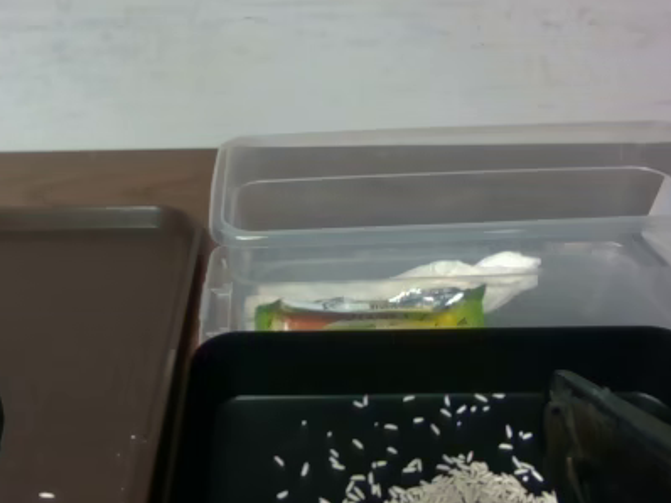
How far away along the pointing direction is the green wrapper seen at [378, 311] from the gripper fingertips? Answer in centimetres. 18.7
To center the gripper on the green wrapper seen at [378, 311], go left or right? right
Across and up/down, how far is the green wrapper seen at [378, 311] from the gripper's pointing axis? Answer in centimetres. right: 6.4 and down: 10.4
